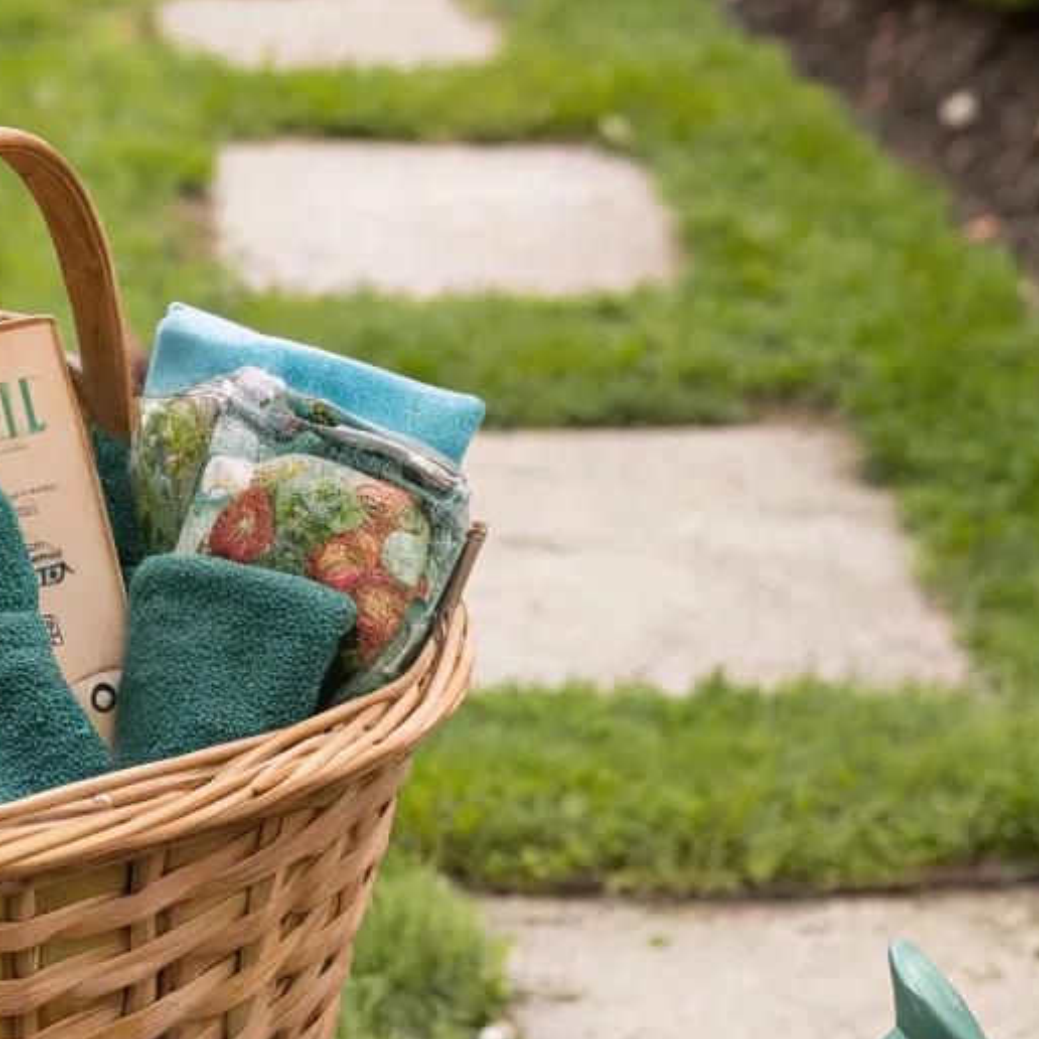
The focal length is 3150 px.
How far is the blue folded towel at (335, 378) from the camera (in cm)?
184.5
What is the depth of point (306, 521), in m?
1.767
